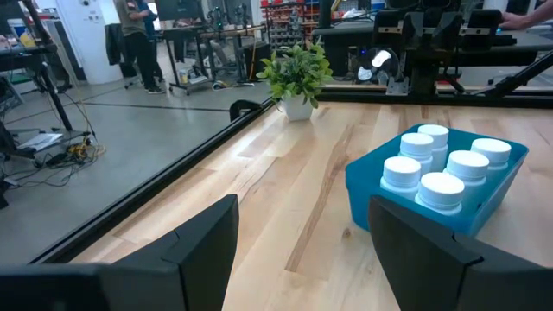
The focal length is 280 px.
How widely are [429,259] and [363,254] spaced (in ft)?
0.661

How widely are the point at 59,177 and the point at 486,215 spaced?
114.80 inches

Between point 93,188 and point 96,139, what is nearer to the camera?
point 93,188

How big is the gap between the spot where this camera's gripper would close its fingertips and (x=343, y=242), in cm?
18.1

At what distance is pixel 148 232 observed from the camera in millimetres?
310

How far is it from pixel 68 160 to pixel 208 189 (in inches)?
114.74

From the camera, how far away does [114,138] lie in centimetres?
299.2

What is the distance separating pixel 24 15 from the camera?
9.437 feet

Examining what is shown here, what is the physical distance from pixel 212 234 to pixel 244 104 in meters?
0.638

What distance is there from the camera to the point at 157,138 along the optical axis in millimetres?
2870

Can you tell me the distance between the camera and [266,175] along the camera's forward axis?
389 mm

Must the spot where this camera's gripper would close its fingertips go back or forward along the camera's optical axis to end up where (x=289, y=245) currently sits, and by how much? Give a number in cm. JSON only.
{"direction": "forward", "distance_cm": 16.5}

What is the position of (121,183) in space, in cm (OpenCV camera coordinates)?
(-121.0, 18.9, 213.7)

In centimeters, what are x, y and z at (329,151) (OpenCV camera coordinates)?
(7.8, -1.1, 43.2)

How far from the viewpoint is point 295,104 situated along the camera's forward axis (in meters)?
0.613

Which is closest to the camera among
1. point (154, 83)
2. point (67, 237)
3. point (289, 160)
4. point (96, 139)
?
point (67, 237)

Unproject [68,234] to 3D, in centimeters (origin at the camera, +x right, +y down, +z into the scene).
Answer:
(-23.9, 8.6, 31.5)

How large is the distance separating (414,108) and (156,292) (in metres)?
0.660

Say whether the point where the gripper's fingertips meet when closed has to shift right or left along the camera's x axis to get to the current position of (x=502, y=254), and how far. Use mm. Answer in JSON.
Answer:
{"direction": "right", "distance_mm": 40}

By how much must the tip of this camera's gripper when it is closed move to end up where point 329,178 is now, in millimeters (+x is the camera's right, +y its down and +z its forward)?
(57, 6, 258)

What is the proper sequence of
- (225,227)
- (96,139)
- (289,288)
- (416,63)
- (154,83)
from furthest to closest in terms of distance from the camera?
(154,83)
(96,139)
(416,63)
(289,288)
(225,227)

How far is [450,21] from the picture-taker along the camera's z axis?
0.448 m

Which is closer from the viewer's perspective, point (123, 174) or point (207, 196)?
point (207, 196)

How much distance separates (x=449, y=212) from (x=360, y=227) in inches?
3.43

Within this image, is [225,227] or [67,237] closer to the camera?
[225,227]

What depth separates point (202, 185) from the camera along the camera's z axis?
0.382m

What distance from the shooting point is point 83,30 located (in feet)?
14.313
